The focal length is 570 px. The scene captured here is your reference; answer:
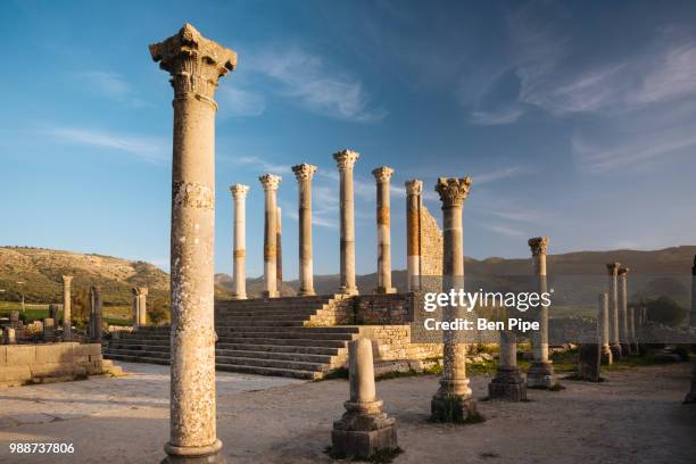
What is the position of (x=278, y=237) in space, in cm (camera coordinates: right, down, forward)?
(-393, 29, 3203)

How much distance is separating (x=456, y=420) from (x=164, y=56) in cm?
775

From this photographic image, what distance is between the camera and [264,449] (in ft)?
26.9

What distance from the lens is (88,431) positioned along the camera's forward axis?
30.8 feet

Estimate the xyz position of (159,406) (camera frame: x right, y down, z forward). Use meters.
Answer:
(-3.90, 3.61, 11.80)

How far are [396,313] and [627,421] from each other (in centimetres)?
1327

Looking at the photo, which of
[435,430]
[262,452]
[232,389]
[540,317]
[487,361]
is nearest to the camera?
[262,452]

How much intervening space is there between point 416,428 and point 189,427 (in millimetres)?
5125

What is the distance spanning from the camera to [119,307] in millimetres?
65938

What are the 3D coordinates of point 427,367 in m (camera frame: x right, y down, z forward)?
(2.61, 4.48, 18.81)

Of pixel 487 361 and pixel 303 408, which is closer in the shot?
pixel 303 408

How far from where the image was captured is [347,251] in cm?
2573

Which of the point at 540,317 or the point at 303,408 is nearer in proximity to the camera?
the point at 303,408

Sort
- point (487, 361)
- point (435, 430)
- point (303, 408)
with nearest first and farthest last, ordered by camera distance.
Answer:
point (435, 430) < point (303, 408) < point (487, 361)

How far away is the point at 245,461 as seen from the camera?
25.0 feet

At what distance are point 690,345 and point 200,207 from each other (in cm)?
3370

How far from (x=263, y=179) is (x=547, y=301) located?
16.9 metres

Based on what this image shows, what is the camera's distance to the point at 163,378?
16.5 meters

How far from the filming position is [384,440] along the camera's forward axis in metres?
8.17

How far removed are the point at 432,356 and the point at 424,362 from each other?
2.64m

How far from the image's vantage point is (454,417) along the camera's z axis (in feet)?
33.9

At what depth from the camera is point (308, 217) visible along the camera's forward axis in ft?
88.9

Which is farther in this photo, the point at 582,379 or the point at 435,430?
the point at 582,379
